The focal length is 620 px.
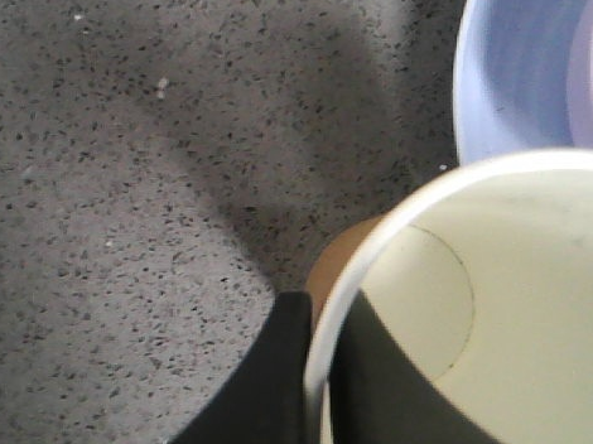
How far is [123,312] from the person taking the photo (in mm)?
219

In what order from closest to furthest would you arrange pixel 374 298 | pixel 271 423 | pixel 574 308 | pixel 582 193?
pixel 271 423 < pixel 582 193 < pixel 574 308 < pixel 374 298

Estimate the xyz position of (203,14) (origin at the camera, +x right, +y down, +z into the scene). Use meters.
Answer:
(-0.033, -0.074, 0.221)

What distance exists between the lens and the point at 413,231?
188 mm

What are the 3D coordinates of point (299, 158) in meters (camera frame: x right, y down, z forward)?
(0.001, -0.023, 0.221)

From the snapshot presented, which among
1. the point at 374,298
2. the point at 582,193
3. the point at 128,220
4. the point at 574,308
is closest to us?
the point at 582,193

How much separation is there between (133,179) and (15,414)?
0.281ft

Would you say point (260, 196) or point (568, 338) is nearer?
point (568, 338)

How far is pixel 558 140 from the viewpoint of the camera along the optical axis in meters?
0.21

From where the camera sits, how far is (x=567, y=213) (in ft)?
0.39

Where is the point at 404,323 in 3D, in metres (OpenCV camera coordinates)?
(0.034, 0.032, 0.197)

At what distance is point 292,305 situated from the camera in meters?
0.11

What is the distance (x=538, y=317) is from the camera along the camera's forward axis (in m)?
0.15

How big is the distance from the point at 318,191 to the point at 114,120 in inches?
2.97

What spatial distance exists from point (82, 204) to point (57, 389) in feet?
0.20

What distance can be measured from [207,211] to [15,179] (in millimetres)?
65

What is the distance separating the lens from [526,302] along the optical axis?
0.16m

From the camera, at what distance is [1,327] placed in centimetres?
21.7

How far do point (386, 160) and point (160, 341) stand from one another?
0.10 m

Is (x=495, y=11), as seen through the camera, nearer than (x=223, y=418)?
No

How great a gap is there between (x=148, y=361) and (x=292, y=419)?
15.1 cm

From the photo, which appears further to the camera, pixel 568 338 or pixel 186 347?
pixel 186 347

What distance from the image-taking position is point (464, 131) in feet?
0.64
